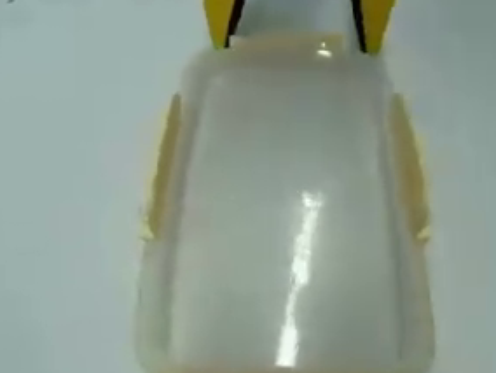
**Question:** What's the depth of the point at column 417, row 170 in this frame in centimeters? Use a full sentence.
**Answer:** From the viewpoint of this photo, the point at column 417, row 170 is 15.9 cm away.

**Question:** Range to the point at column 290, row 116 in centimeters? Use a full sentence.
**Answer:** The distance between the lens and the point at column 290, row 116 is 18.4 cm.

**Question:** Which is further into the scene, the point at column 123, row 140 or the point at column 268, row 333? Use a full sentence.
**Answer:** Depth comparison of the point at column 123, row 140 and the point at column 268, row 333: the farther is the point at column 123, row 140.

**Question:** please estimate depth for the point at column 463, row 50
I need it in centimeters. Use a full sentence.
**Answer:** The point at column 463, row 50 has a depth from the camera of 21.3 cm.

